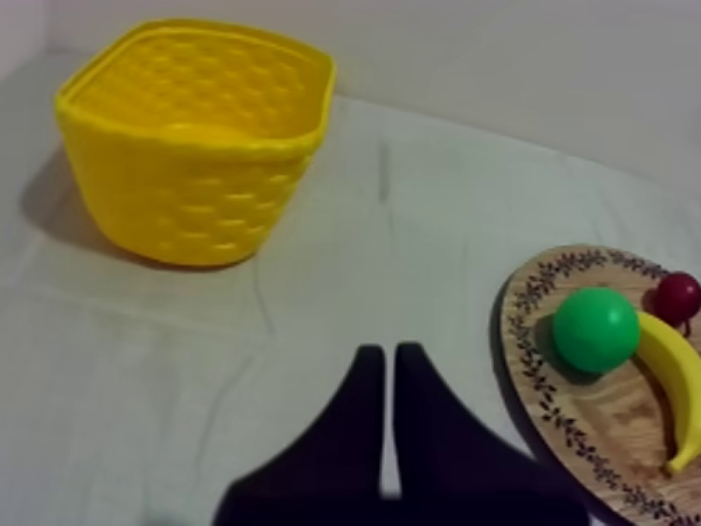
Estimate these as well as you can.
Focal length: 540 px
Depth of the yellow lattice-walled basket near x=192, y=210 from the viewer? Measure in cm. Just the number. 34.4
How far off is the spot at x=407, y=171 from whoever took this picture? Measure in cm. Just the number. 56.8
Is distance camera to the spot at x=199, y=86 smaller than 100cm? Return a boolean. true
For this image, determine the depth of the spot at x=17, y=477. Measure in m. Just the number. 0.235
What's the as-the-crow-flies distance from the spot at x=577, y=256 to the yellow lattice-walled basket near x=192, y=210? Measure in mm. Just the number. 358
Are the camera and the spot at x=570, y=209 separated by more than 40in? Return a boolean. false
